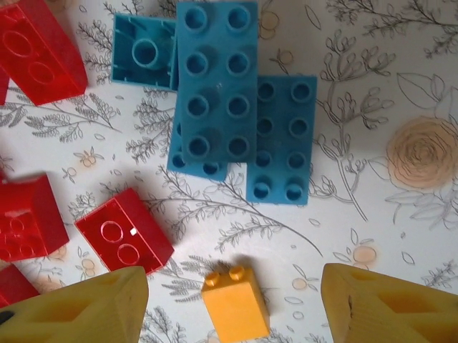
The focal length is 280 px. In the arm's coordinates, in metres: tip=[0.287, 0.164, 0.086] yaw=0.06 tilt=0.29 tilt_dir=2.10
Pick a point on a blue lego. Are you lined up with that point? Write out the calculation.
Blue lego: at (277, 178)
Spot straight below the gripper: (249, 208)
Gap right in the image ≈ 0.015 m
Gap up in the image ≈ 0.023 m
Image right, in the arm's axes = (cos(yaw), sin(yaw)) = (cos(0.06), sin(0.06)) = (0.998, 0.060)
Image up, in the arm's axes = (-sin(yaw), cos(yaw)) = (-0.060, 0.998)
Move = gap right · image right + gap up · image up = 0.015 · (0.998, 0.060) + 0.023 · (-0.060, 0.998) = (0.014, 0.024) m
Goal = tip + move = (0.287, 0.164) + (0.014, 0.024) = (0.301, 0.188) m
Length of the move = √(0.014² + 0.024²) = 0.028 m
Lined up (within 0.02 m)? 0.028 ≥ 0.02, so no
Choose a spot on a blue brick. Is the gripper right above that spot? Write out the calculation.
Blue brick: at (145, 58)
Spot straight below the gripper: (249, 208)
Gap right in the image ≈ -0.048 m
Gap up in the image ≈ 0.082 m
Image right, in the arm's axes = (cos(yaw), sin(yaw)) = (cos(0.06), sin(0.06)) = (0.998, 0.060)
Image up, in the arm's axes = (-sin(yaw), cos(yaw)) = (-0.060, 0.998)
Move = gap right · image right + gap up · image up = -0.048 · (0.998, 0.060) + 0.082 · (-0.060, 0.998) = (-0.053, 0.079) m
Goal = tip + move = (0.287, 0.164) + (-0.053, 0.079) = (0.234, 0.243) m
Length of the move = √((-0.053)² + 0.079²) = 0.095 m
Lined up (within 0.02 m)? 0.095 ≥ 0.02, so no
